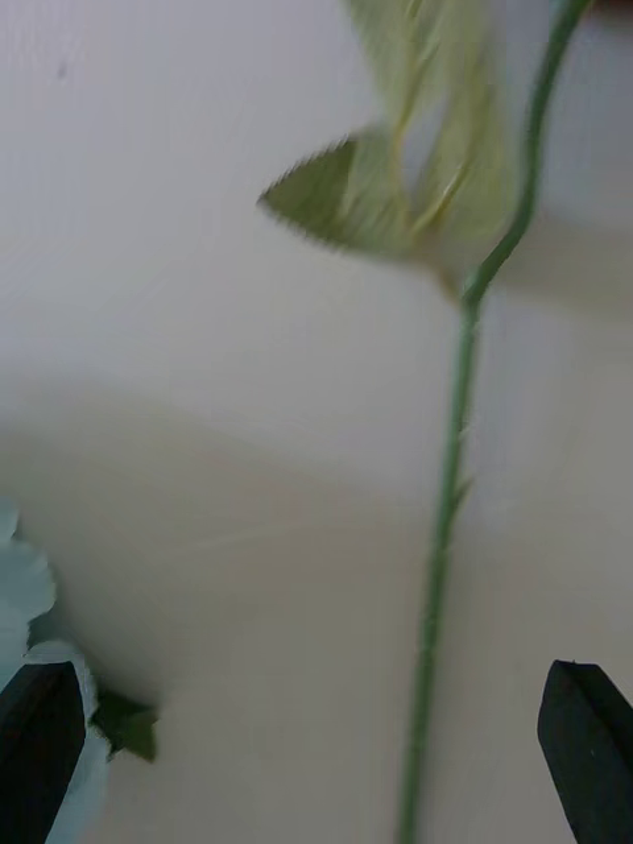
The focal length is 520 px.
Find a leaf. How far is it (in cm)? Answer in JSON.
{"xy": [356, 191], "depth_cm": 15.5}
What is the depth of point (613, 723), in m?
0.081
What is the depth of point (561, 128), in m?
0.147
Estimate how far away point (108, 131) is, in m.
0.168
